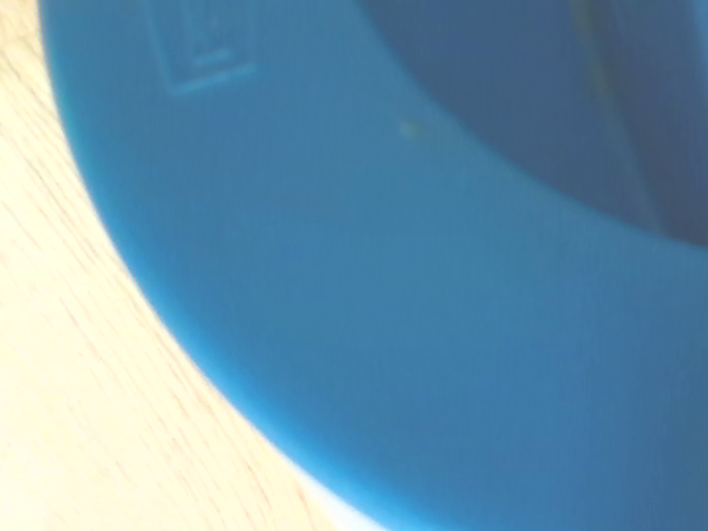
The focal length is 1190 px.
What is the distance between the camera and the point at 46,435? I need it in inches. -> 17.3
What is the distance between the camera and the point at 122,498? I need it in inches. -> 18.7
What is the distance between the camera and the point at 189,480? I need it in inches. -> 18.8
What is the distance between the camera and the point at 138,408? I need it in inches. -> 17.5
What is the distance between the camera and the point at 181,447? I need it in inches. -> 18.3
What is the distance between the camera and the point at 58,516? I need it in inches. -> 18.5
